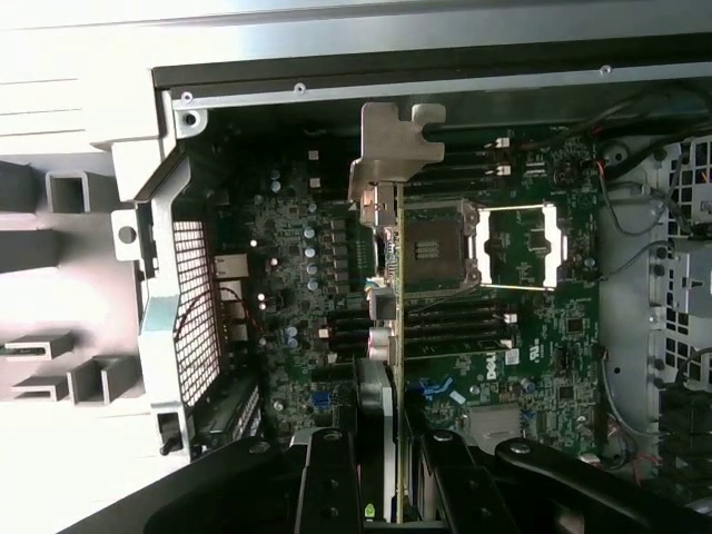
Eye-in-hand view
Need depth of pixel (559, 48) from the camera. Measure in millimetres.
193 mm.
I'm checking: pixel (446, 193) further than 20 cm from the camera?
Yep.
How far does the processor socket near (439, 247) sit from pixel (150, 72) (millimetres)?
235 mm.
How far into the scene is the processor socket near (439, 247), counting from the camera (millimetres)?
350 mm.
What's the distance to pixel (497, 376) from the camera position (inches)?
14.5 in.
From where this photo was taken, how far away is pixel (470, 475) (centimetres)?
8.7 cm.
